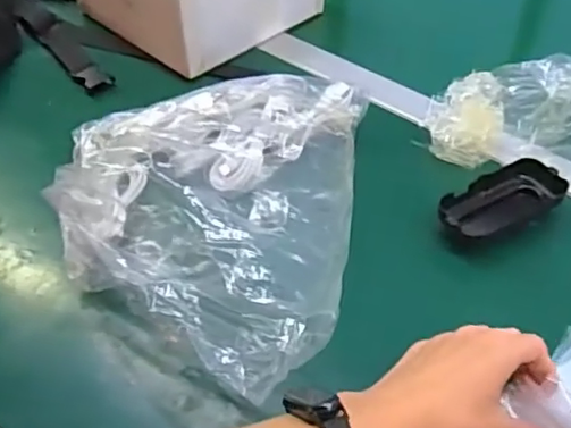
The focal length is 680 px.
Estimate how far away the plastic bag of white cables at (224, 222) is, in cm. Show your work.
Edge pixels: (252, 76), (252, 410)
True span ~ 25.8 cm
Apparent span = 410 - 76 = 334 px
Depth = focal length * true span / apparent span = 680 * 25.8 / 334 = 52.5 cm
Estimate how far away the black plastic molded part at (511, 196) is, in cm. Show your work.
Edge pixels: (445, 235), (558, 172)
True span ~ 10.6 cm
Apparent span = sqrt((558 - 445)**2 + (235 - 172)**2) = 129 px
Depth = focal length * true span / apparent span = 680 * 10.6 / 129 = 55.9 cm
